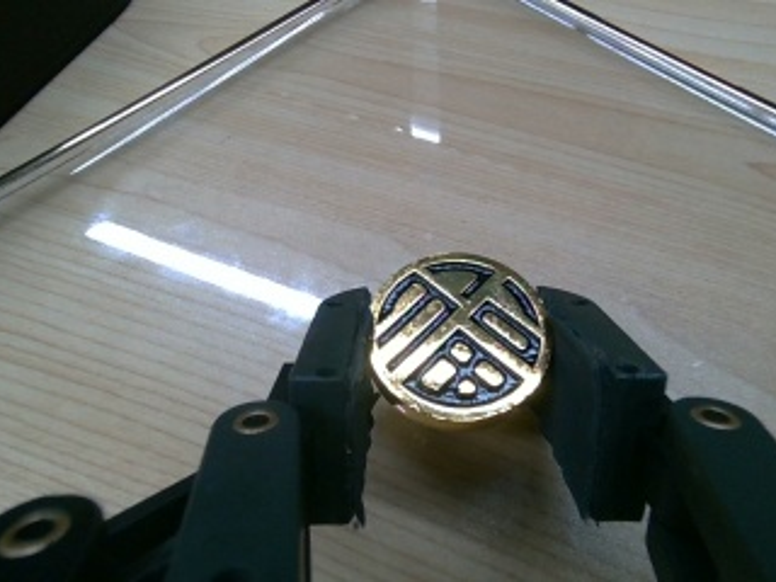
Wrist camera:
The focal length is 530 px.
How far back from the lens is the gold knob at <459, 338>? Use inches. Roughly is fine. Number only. 3
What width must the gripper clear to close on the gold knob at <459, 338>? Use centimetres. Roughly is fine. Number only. 3
